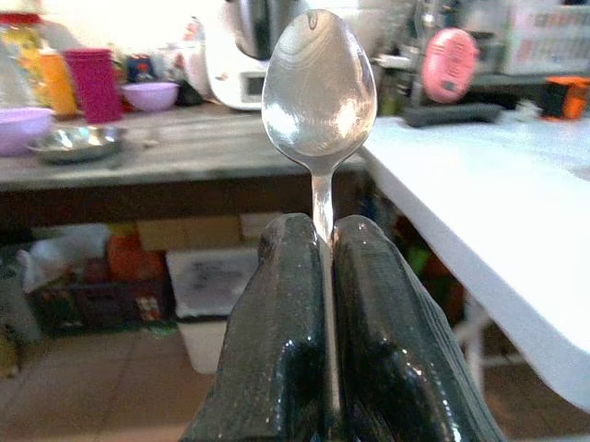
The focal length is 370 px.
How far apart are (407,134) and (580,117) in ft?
1.353

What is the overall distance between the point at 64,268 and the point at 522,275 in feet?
4.232

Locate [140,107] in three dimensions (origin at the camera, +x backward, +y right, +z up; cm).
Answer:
(-97.8, -40.3, 28.3)

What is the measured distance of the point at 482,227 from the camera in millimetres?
358

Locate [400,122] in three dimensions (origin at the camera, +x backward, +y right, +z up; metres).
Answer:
(-0.822, 0.234, 0.205)

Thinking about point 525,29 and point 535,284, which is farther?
point 525,29

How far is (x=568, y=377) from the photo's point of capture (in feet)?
0.731

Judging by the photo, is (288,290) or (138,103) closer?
(288,290)

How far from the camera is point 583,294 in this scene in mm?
262

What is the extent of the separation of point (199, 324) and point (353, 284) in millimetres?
982

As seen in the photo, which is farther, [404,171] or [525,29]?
[525,29]

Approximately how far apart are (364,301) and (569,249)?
33.8 centimetres

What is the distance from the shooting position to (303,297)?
0.205ft

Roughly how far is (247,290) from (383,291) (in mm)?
25

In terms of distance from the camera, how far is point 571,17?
843mm

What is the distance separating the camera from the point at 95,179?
55.6cm

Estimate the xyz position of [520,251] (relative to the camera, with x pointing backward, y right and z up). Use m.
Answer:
(-0.315, 0.192, -0.031)

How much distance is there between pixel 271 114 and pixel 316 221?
0.042 m

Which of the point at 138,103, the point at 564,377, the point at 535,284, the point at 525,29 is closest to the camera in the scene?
the point at 564,377

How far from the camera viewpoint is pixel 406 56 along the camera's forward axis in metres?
0.937

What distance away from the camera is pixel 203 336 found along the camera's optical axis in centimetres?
100.0

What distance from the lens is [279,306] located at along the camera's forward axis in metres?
0.061

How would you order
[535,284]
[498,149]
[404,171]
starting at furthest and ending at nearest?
[498,149], [404,171], [535,284]
